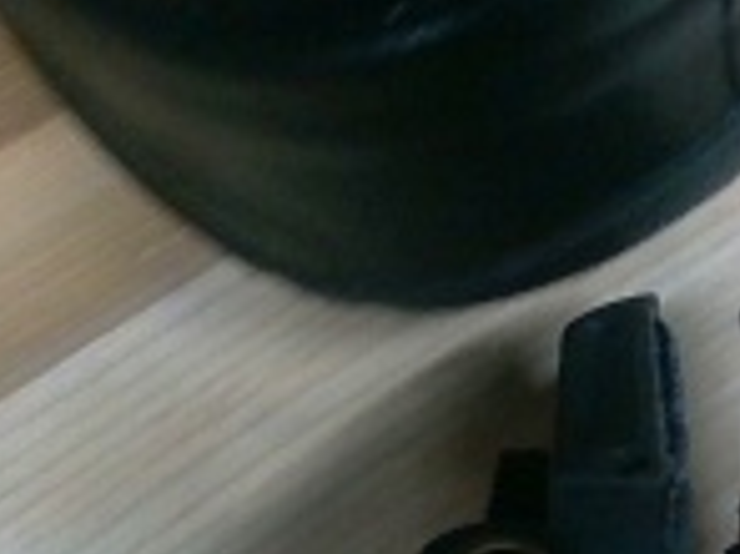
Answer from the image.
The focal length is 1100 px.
Compute the norm of the vector from the black shoe at [395, 32] to the spot at [158, 309]. Use centimeters.
Answer:
about 6.6 centimeters
Estimate the distance from the camera to the black shoe at [395, 32]. Use centimeters.
Answer:
about 7.5 centimeters
What is the distance between the camera and the spot at [314, 355] in centimeters?
Answer:
about 12.7 centimeters
the spot at [526, 334] or the spot at [485, 163] nearer to camera
Answer:
the spot at [485, 163]
What's the depth to the spot at [667, 546] in centimeters?
Answer:
about 7.2 centimeters
